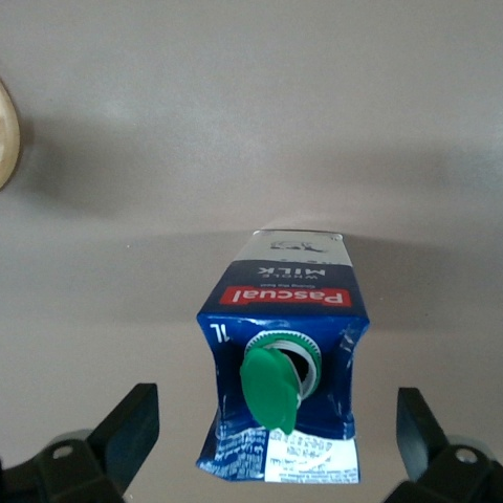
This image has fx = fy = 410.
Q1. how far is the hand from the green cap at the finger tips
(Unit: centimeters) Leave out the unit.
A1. 2.2

